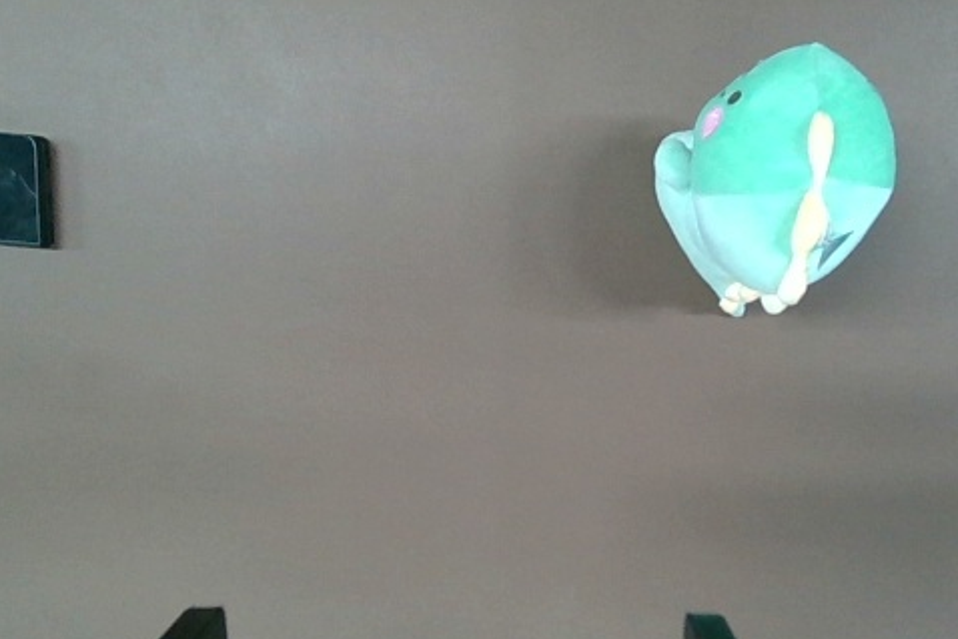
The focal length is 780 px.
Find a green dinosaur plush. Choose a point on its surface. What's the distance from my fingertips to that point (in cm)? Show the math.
Where the fingertips would meet: pixel (463, 631), depth: about 16.4 cm
Green dinosaur plush: pixel (778, 177), depth: about 38.2 cm
Forward = object depth - fingertip depth = 38.2 - 16.4 = 21.8 cm
Right of the fingertips: about 14.1 cm
Down from the fingertips: about -14.5 cm
Total distance = sqrt(forward^2 + right^2 + down^2) = sqrt(21.8^2 + 14.1^2 + (-14.5)^2) = 29.7 cm
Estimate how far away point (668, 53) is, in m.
0.54
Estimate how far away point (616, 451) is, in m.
0.60
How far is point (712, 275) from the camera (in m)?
0.53
